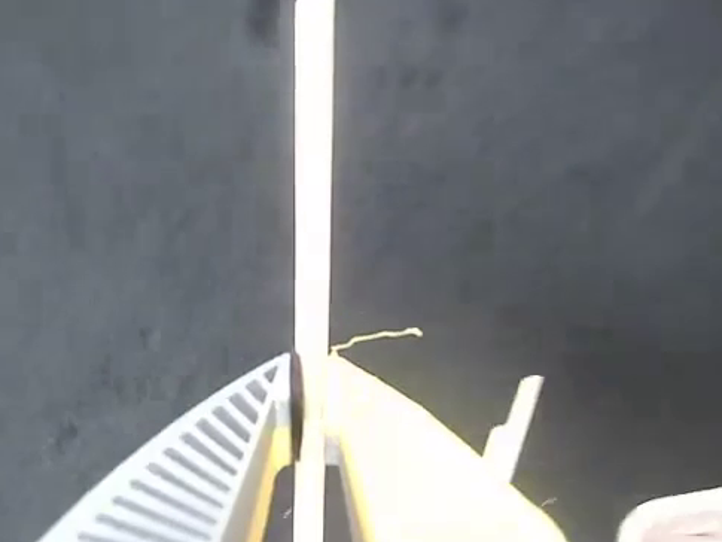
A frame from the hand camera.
the surface at 255,359 observed depth = 28.7cm
depth to the surface at 5,87 = 28.3cm
camera range to the surface at 658,21 = 29.8cm
depth at the surface at 494,37 = 29.4cm
spatial distance the surface at 490,110 to the surface at 658,21 = 8.2cm
